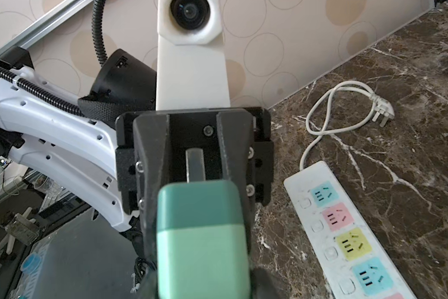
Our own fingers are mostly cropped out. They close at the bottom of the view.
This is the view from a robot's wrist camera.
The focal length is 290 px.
In which lateral direction, left or right, does the white power strip sit relative to the gripper? Tell me briefly.
From what I can see, right.
I'd like the distance from the camera to the white power strip. Measure in centimeters. Tell me briefly.
35 cm.
